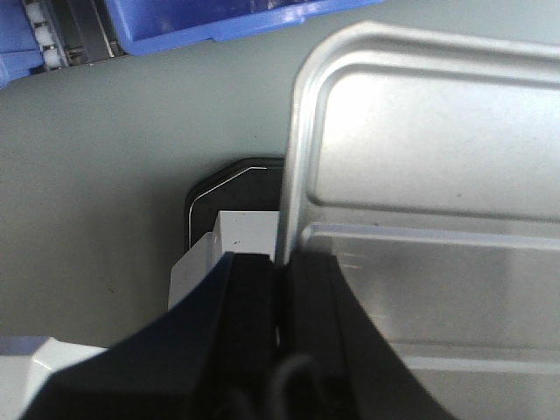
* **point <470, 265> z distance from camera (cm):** 15.3
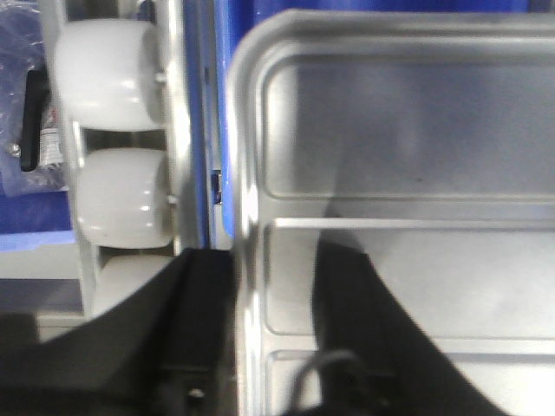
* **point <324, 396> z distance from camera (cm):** 7.5
